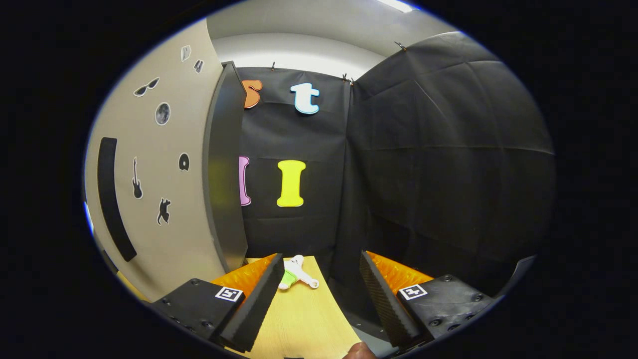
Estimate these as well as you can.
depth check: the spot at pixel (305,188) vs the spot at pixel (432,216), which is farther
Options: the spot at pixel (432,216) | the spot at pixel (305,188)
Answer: the spot at pixel (305,188)
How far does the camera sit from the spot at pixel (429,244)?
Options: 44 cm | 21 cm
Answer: 44 cm
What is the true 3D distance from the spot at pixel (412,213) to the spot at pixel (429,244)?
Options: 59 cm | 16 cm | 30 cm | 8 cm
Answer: 16 cm
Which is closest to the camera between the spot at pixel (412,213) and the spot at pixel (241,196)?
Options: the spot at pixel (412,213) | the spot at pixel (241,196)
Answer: the spot at pixel (412,213)
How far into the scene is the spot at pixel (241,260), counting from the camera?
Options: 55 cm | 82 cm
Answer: 55 cm
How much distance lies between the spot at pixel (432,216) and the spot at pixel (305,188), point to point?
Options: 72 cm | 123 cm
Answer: 72 cm
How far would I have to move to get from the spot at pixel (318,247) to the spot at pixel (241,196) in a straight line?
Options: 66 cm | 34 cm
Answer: 66 cm
